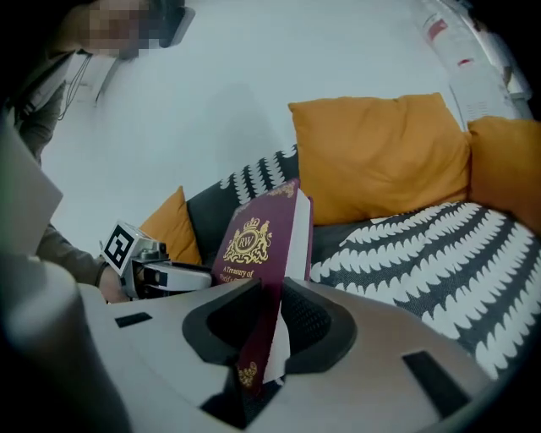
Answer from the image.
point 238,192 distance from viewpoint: 45 centimeters
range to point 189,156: 62 centimeters
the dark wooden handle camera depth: Dark wooden handle not found
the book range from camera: 12 centimeters
